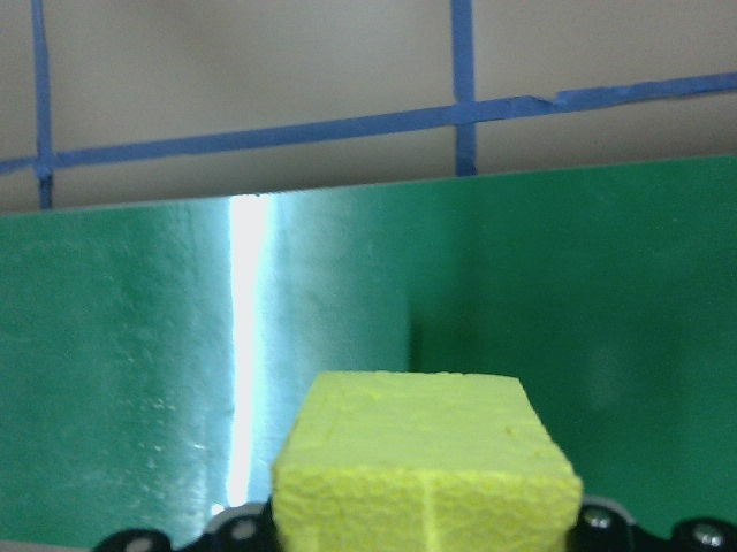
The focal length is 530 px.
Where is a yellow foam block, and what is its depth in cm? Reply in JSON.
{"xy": [397, 462], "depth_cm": 10.7}
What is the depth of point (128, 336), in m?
0.219
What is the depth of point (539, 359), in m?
0.184
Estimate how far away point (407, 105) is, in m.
0.266
